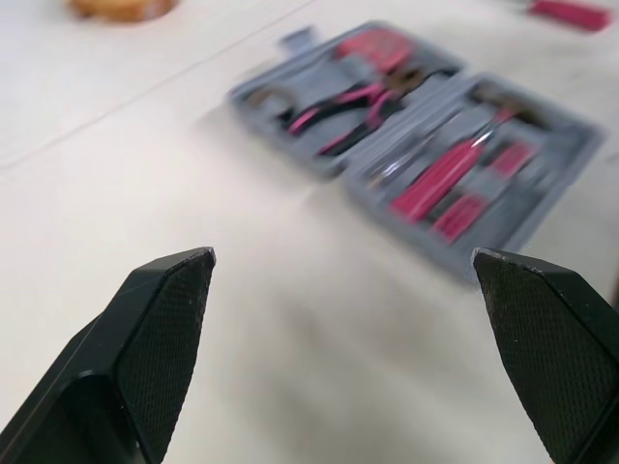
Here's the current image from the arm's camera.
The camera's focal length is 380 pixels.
Of the surface at (x=407, y=252) and the surface at (x=204, y=107), the more remote from the camera is the surface at (x=204, y=107).
The case at (x=416, y=134) sits 297mm from the camera.
From the lens, the surface at (x=337, y=112) is about 312mm away.
